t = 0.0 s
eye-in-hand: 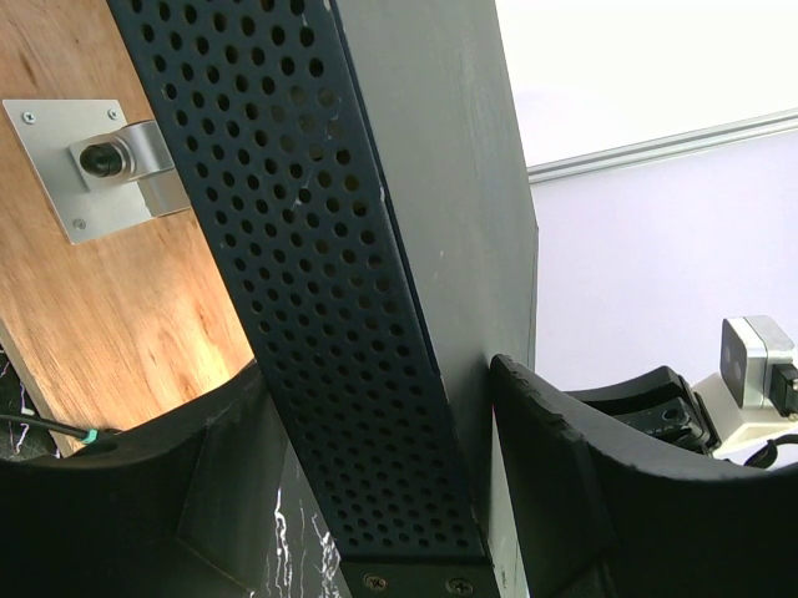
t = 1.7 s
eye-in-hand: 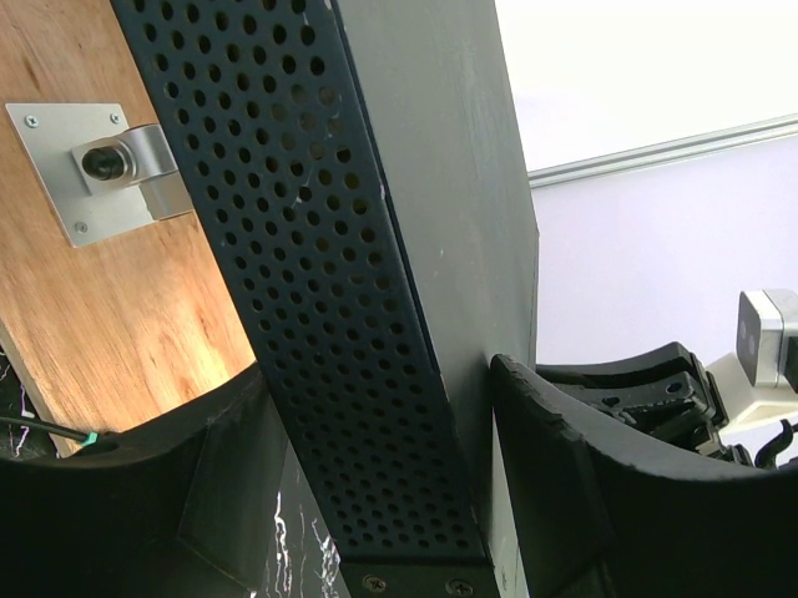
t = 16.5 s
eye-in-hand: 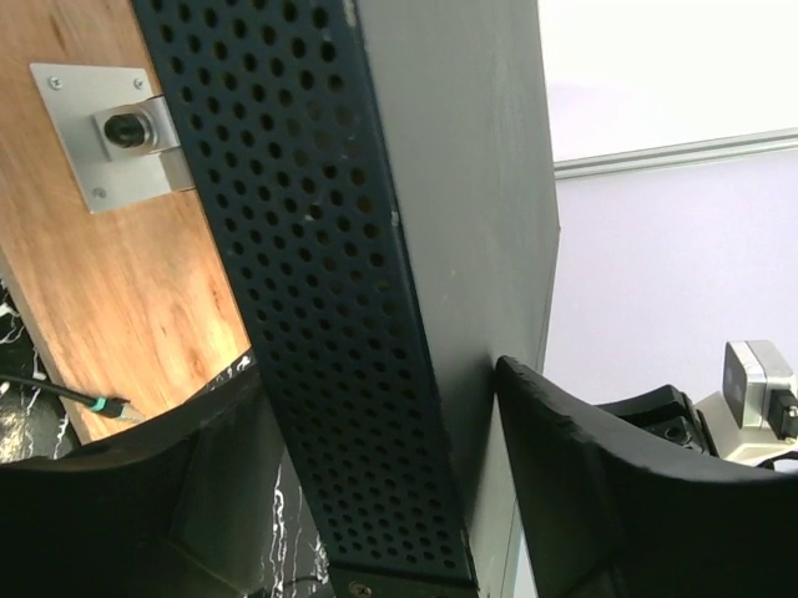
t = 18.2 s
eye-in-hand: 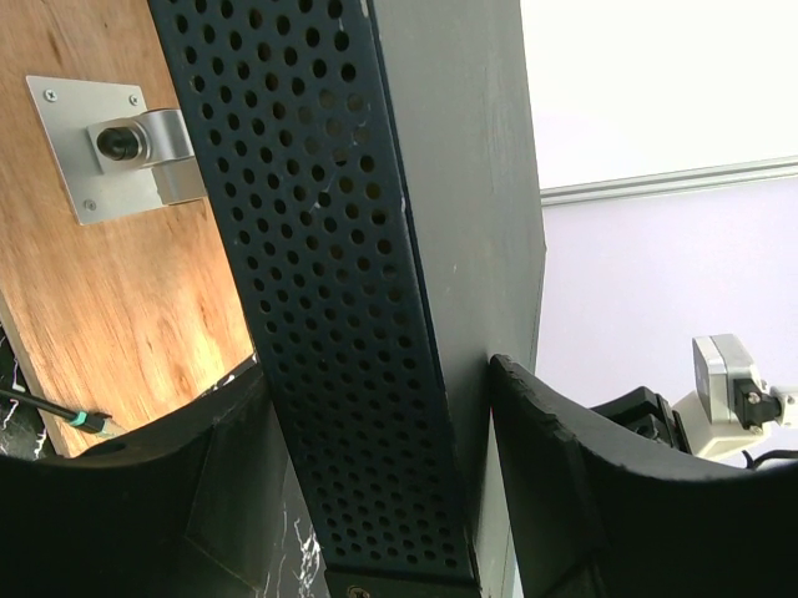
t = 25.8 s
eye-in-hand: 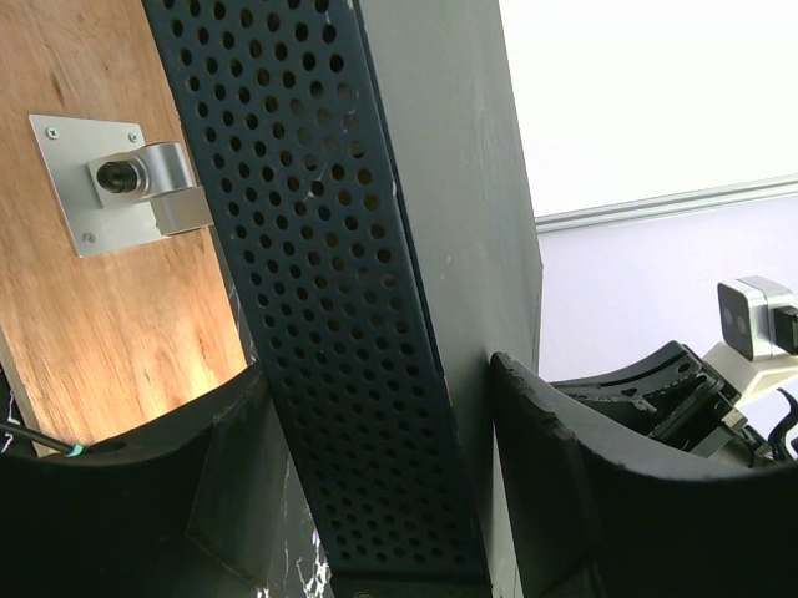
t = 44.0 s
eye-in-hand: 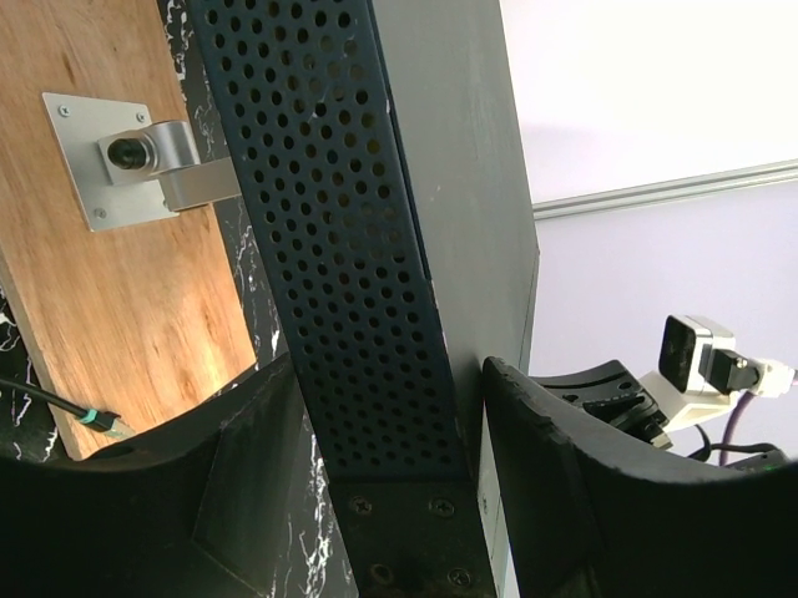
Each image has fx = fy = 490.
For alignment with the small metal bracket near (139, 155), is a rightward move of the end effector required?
No
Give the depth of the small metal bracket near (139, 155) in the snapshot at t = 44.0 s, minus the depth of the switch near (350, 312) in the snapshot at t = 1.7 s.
262 millimetres
